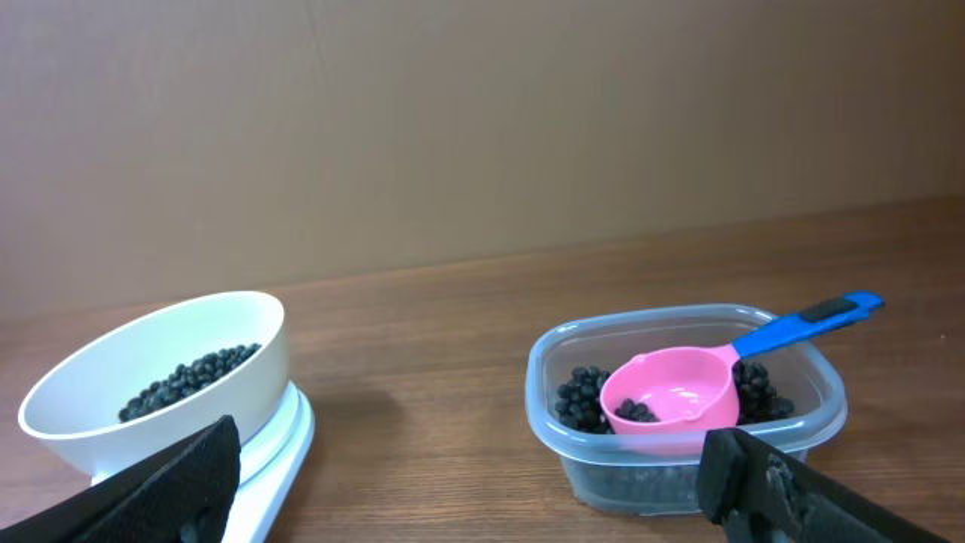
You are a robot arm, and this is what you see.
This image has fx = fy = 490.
| end effector tip to the scoop at 679,377 distance | 22.8 cm |
| the white bowl at 76,400 horizontal offset from tool tip | 28.7 cm to the left |
| tool tip to the white bowl at 76,400 along axis | 20.1 cm |
